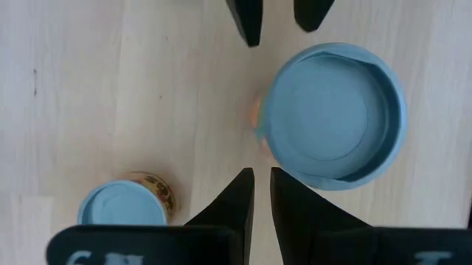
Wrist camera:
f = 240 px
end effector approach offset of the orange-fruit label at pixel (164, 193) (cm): 6
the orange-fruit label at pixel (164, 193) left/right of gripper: left
